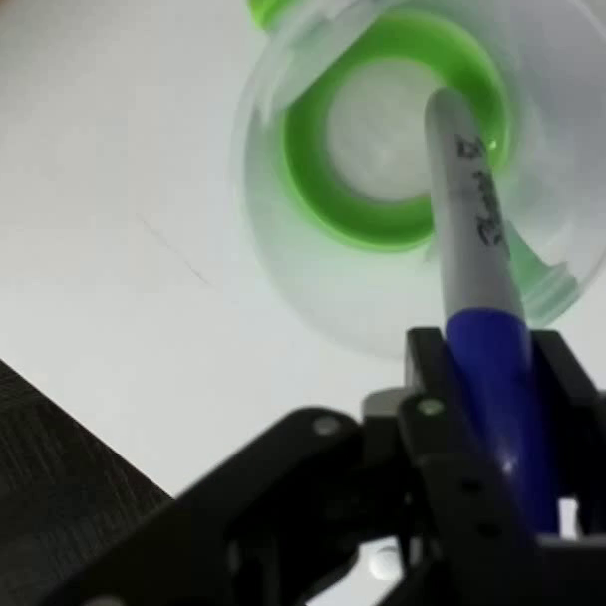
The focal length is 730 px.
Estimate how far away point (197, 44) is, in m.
0.21
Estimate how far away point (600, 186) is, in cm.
24.0
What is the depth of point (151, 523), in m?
0.10
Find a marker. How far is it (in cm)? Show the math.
Pixel: (485, 329)
Edges: (446, 320), (521, 307)
Size in pixels = √((521 - 446)² + (320 - 307)²) = 76 px
Physical size ≈ 1.8 cm
Depth = focal length × physical size / size in pixels = 730 × 1.8 / 76 = 17.3 cm
